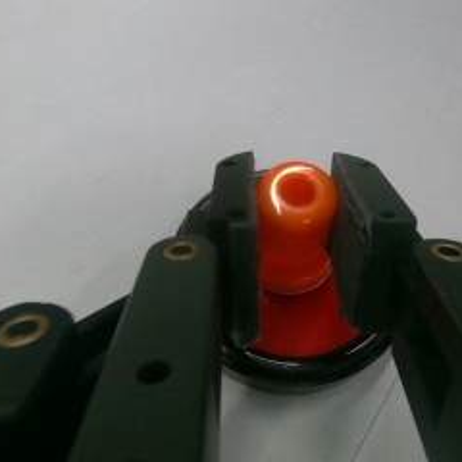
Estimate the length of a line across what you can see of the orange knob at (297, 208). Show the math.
Actual size ≈ 3.2 cm
Endpoints: (297, 162), (297, 291)
Size in the image = 291 - 162 = 129 px
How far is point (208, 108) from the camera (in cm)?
16.8
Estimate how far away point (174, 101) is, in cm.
17.0
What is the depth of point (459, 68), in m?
0.192
